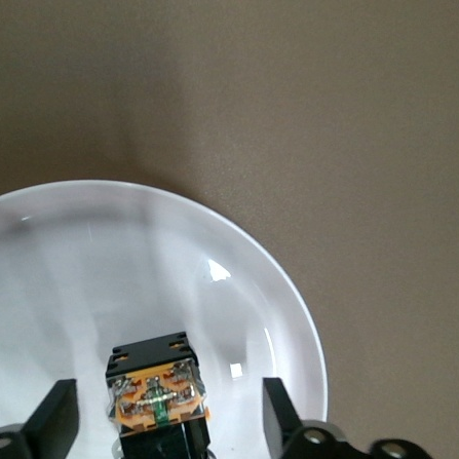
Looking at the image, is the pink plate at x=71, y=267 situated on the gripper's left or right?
Left
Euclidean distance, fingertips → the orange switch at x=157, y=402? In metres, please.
About 0.019 m
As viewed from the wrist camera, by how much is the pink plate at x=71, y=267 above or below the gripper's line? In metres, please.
0.052 m up
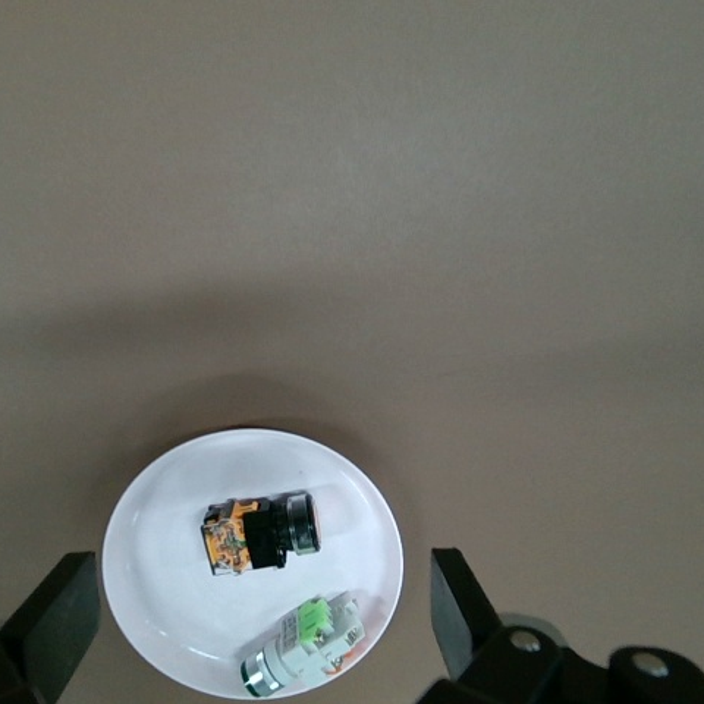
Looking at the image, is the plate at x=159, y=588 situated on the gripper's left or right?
Left
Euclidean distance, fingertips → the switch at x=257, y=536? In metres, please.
About 0.171 m
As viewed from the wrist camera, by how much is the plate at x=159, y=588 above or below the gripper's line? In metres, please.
0.115 m down
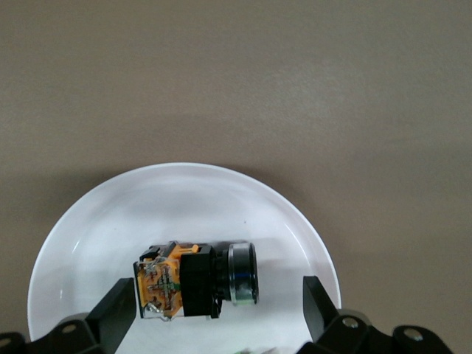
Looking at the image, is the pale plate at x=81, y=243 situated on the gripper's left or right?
Left
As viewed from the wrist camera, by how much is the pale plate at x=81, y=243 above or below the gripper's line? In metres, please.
0.018 m up
